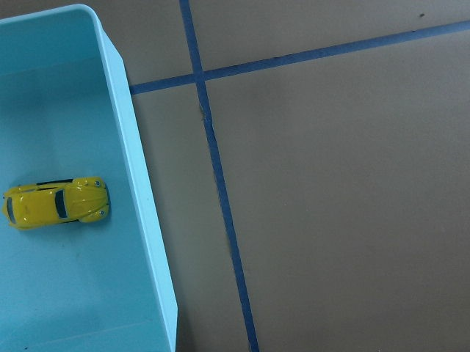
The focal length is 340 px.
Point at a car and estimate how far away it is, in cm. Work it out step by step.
Location: (40, 204)
Endpoints: (52, 181), (57, 223)
Size in the image = sqrt((57 - 52)^2 + (223 - 181)^2) = 42 px
Actual size: about 4.4 cm
Depth = focal length * actual size / size in the image = 340 * 4.4 / 42 = 35.6 cm
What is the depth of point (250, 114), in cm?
38.1
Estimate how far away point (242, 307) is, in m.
0.400
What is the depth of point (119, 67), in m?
0.338
